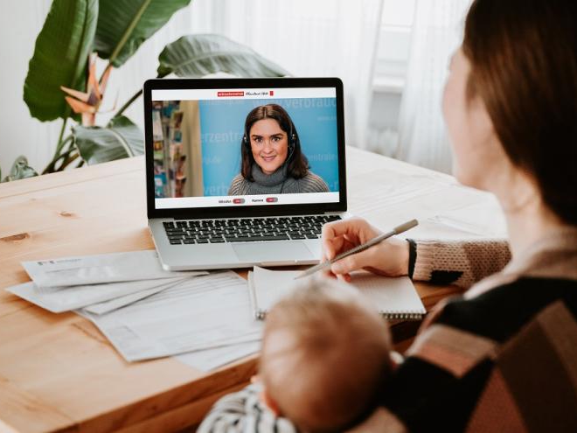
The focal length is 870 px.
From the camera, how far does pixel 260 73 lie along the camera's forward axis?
2.33m

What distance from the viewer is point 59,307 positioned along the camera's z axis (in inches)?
46.0

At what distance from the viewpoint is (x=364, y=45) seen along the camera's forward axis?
2.87 metres

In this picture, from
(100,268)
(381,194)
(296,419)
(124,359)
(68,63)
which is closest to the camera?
(296,419)

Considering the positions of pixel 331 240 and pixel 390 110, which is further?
pixel 390 110

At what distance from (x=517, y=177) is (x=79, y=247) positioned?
2.47 feet

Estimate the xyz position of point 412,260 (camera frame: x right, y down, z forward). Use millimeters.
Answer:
(187, 66, 1312)

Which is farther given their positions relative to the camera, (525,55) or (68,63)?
(68,63)

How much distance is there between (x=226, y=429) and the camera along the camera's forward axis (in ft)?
2.97

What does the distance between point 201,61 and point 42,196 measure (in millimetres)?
862

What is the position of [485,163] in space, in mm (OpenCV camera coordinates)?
(216, -58, 950)

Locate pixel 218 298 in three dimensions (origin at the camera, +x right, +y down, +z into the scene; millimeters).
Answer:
(-98, 116, 1224)

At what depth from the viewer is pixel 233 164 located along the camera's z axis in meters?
1.50

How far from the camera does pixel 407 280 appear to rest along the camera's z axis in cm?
130

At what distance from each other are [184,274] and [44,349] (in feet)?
0.93

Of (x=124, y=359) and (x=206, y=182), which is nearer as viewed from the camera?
(x=124, y=359)

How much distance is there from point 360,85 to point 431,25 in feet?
1.03

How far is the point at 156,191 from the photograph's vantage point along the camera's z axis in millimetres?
1495

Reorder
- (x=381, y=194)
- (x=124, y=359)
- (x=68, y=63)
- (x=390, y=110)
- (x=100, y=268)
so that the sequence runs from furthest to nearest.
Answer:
1. (x=390, y=110)
2. (x=68, y=63)
3. (x=381, y=194)
4. (x=100, y=268)
5. (x=124, y=359)

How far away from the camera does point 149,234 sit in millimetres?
1454

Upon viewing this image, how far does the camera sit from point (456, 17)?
8.79 ft

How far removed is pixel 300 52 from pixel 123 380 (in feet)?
7.18

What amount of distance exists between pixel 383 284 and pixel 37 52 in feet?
4.64
